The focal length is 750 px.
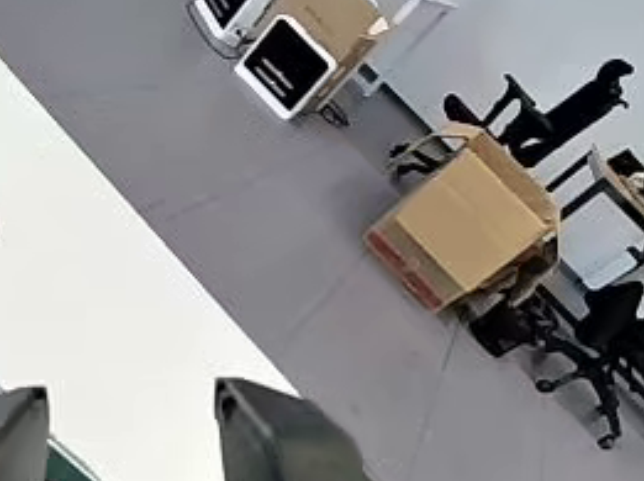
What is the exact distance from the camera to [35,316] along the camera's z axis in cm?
32.8

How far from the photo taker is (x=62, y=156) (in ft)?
1.39

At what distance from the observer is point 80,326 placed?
1.127ft

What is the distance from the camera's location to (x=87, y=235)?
395mm

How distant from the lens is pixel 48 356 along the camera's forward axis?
0.32 m
